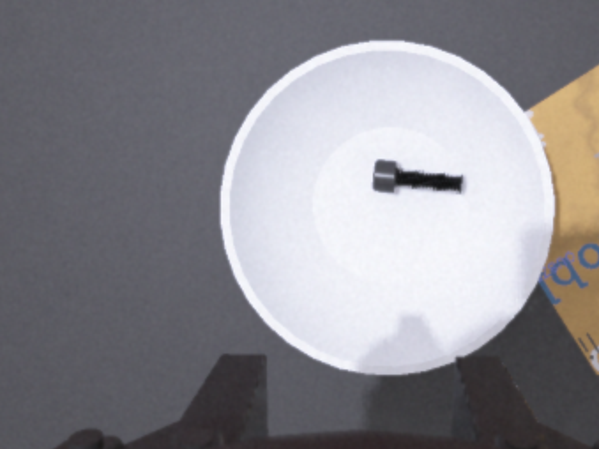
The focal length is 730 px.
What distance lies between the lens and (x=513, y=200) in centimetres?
25.4

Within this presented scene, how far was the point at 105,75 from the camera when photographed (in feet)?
0.979

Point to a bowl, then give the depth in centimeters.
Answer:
[386, 248], 27.8 centimeters

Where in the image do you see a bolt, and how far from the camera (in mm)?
(410, 179), 266 mm

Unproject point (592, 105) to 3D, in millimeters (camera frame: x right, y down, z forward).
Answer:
(110, -45, 263)

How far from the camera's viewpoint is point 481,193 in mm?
266

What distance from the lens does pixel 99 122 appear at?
300mm

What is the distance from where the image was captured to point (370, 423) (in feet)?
0.948

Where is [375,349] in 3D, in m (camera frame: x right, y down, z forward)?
(0.027, 0.044, 0.259)

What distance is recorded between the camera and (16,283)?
312mm

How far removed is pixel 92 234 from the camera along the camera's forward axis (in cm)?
30.4

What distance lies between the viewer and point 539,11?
0.265 metres
